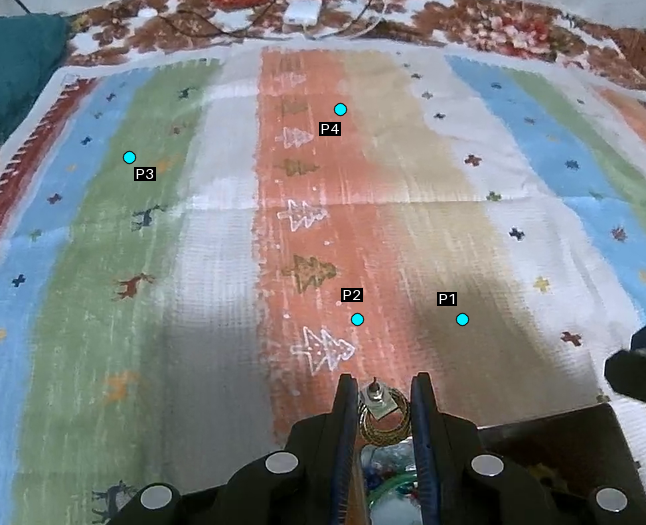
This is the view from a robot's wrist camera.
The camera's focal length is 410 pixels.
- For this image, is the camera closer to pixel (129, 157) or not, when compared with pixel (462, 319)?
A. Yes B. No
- B
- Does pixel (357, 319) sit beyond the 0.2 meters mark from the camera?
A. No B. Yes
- B
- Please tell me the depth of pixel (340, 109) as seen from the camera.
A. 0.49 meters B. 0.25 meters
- A
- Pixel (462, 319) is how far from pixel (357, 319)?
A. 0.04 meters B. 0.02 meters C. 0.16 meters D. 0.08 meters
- D
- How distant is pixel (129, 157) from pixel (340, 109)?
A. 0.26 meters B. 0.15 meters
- A
